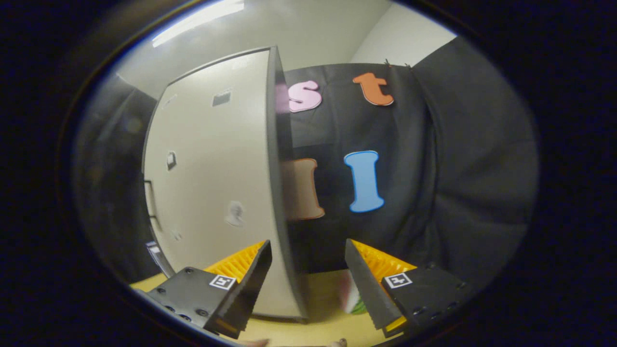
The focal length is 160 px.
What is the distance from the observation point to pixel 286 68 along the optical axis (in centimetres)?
74.7

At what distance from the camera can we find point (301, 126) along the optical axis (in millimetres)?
734

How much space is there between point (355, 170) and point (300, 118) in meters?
0.401

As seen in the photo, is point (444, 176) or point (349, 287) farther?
point (444, 176)

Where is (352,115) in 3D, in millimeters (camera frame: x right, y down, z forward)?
(190, -356, 693)

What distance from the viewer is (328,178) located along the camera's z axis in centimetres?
72.3

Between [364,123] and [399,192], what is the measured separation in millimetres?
413

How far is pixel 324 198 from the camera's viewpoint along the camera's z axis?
2.396 feet

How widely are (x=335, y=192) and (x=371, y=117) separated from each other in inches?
17.87

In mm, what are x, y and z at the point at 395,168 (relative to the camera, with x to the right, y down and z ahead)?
(390, -59, 673)

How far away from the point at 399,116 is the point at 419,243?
2.630 feet

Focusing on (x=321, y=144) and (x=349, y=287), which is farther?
(x=321, y=144)

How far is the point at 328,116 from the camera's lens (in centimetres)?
71.2

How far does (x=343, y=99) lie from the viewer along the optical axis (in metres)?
0.695

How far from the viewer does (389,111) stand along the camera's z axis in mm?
661

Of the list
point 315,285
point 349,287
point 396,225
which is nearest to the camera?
point 349,287

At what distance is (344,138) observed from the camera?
704 millimetres
